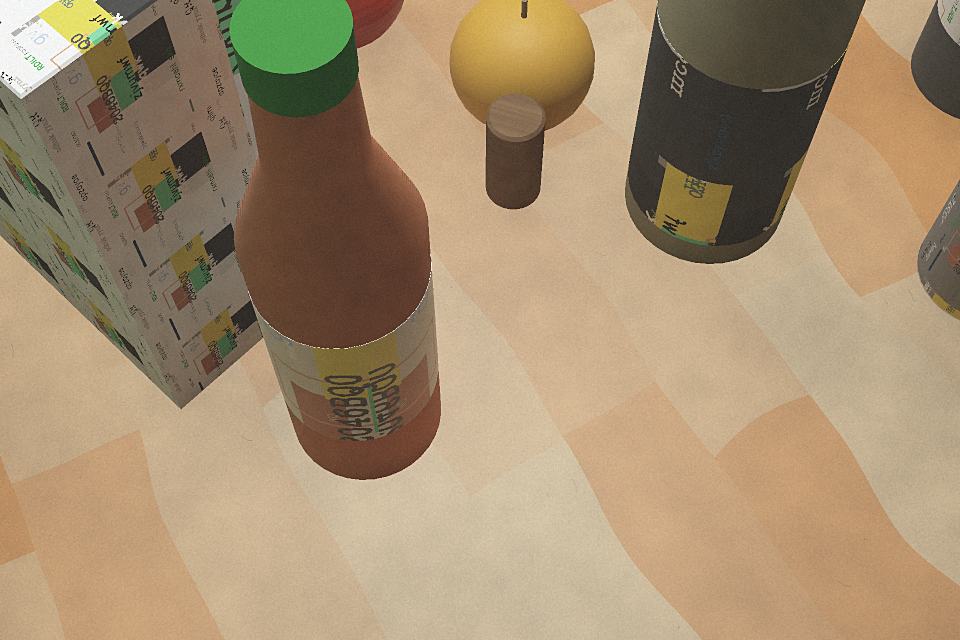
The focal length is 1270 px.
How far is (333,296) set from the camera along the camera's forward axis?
1.221 feet

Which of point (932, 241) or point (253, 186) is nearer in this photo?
point (253, 186)

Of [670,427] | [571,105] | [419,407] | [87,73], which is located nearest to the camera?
[87,73]

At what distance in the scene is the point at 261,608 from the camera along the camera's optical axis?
0.475 metres

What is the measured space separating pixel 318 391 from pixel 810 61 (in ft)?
0.659

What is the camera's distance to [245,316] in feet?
1.653

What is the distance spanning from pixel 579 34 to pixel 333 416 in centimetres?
20.5

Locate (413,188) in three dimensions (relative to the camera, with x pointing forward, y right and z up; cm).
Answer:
(38.8, -2.0, 4.0)

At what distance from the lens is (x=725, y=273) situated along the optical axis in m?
0.542

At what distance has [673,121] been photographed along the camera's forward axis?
475 millimetres

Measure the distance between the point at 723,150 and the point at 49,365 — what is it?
11.21 inches

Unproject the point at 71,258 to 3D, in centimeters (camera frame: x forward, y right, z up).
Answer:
(45.3, -14.6, 2.2)

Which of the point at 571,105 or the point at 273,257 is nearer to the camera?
the point at 273,257

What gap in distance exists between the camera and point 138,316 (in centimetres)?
44.4

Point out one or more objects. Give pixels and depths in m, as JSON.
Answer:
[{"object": "cylinder", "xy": [514, 150], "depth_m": 0.517}]

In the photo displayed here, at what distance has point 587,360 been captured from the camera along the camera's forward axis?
1.716 feet

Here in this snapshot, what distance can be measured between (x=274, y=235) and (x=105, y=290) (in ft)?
0.370

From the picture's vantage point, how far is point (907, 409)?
513 mm
